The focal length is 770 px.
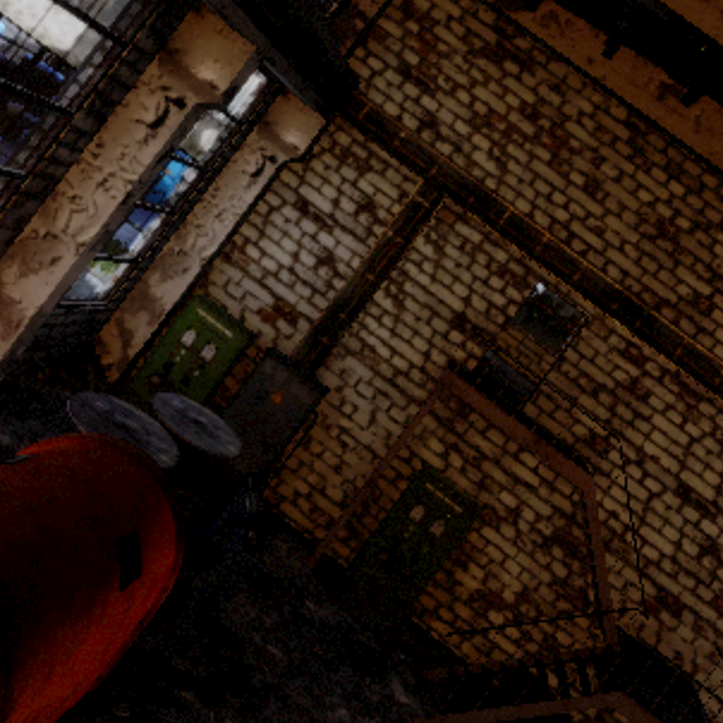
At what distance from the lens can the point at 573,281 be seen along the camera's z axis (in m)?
13.9

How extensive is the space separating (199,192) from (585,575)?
10089 millimetres

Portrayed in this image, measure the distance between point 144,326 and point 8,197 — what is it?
5.33 meters

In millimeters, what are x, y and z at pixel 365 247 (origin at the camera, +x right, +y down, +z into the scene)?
(125, -2223, 14638)

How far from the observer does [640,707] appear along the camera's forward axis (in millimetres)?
11547

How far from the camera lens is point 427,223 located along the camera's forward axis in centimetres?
1432

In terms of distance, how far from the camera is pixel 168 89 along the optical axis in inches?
400

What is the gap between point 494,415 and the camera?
1310cm

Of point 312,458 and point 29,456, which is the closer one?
point 29,456

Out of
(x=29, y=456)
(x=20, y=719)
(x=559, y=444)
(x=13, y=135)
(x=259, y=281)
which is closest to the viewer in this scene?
(x=20, y=719)

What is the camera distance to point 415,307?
14.6 meters

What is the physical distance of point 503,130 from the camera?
14.0m

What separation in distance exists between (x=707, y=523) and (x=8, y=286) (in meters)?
12.2

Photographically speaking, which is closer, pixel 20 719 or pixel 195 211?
pixel 20 719

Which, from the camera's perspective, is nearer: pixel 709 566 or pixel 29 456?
pixel 29 456

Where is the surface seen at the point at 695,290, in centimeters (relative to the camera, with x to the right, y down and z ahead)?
(630, -132, 1364)

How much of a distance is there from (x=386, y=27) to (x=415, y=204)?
3.51 metres

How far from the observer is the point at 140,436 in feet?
35.5

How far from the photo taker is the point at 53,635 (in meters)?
6.41

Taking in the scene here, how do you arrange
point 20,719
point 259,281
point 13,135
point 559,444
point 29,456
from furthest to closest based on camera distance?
point 13,135 → point 259,281 → point 559,444 → point 29,456 → point 20,719

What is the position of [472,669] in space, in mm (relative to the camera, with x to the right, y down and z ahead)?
(1950, 5017, 13409)

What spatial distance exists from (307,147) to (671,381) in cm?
815

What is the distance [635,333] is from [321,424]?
20.2 feet
